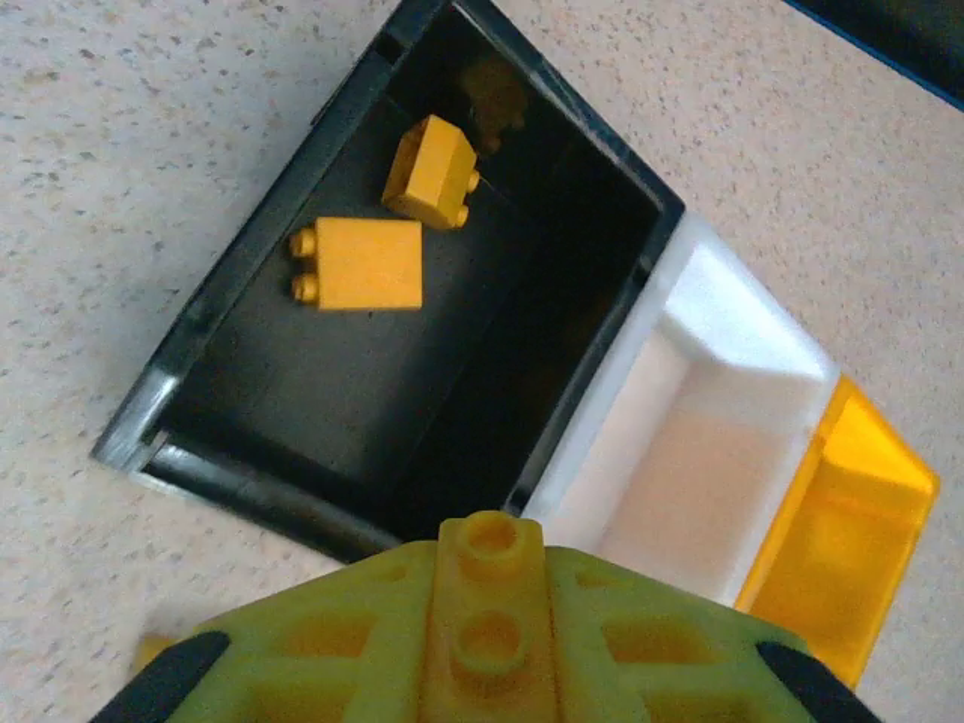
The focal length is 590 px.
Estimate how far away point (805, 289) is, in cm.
37.3
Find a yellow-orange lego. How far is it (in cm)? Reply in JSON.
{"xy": [433, 173], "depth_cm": 21.7}
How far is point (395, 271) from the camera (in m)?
0.214
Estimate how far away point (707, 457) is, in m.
0.291
